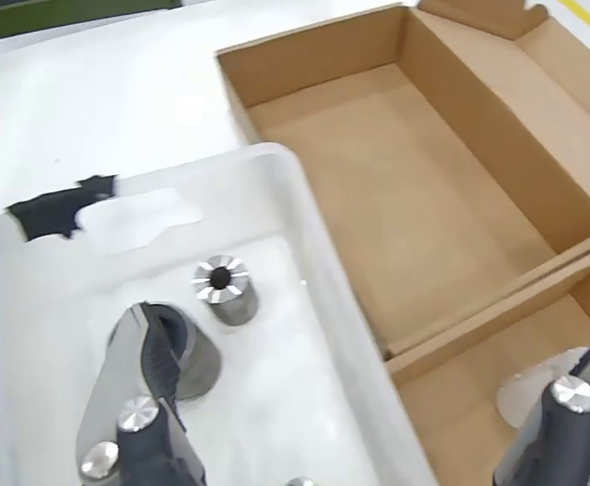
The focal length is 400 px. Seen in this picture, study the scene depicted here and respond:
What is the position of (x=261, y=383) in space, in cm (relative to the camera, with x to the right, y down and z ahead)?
(-2.8, 10.6, 30.2)

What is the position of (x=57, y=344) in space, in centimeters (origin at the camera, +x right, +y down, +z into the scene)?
(-16.7, 7.2, 30.1)

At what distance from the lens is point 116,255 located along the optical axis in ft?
1.080

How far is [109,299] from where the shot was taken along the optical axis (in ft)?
1.139

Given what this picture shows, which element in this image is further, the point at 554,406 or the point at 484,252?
the point at 484,252

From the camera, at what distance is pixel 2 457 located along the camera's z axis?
206mm

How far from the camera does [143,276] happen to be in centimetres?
35.4

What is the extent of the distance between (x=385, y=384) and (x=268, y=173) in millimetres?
175

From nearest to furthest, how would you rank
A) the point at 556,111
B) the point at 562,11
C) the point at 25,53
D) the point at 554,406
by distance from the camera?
the point at 554,406, the point at 556,111, the point at 25,53, the point at 562,11

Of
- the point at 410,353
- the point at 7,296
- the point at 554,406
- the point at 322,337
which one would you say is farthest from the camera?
the point at 322,337

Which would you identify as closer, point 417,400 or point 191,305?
point 417,400

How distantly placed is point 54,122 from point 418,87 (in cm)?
38.8

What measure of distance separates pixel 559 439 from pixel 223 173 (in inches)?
10.37

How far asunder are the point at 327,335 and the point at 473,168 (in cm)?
22.5

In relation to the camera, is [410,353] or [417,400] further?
[417,400]

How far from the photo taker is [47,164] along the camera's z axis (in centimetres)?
43.2

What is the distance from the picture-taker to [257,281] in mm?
344

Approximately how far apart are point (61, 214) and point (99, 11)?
0.783 metres

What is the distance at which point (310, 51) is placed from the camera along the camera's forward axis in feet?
1.384

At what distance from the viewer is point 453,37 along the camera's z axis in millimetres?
403

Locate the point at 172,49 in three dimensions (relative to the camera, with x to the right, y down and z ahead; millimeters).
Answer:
(-144, -226, 509)

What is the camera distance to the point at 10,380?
235mm

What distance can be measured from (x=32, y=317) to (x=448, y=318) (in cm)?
27.1
